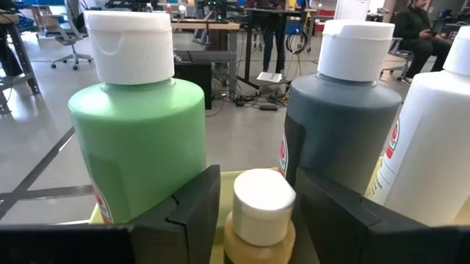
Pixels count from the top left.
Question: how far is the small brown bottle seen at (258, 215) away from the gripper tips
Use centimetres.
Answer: about 2.5 cm

